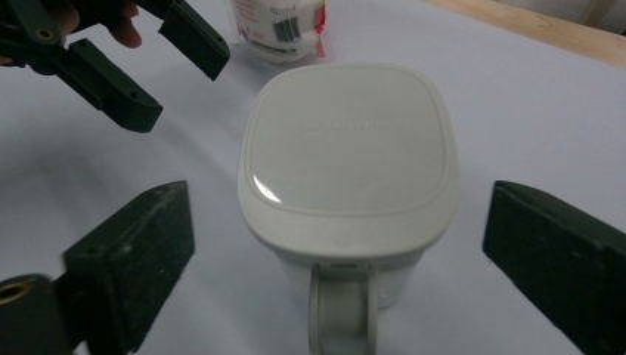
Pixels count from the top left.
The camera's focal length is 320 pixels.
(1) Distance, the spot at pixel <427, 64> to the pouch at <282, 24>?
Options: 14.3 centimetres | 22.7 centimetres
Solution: 14.3 centimetres
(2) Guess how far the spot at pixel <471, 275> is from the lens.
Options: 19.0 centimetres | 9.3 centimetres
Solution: 19.0 centimetres
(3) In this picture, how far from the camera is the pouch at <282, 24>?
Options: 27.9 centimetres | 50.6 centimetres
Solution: 27.9 centimetres
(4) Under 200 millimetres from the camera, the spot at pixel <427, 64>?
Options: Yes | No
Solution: No
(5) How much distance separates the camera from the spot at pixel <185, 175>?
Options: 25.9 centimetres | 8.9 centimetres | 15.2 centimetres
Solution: 25.9 centimetres
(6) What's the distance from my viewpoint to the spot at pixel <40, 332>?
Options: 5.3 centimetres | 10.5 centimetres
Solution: 5.3 centimetres
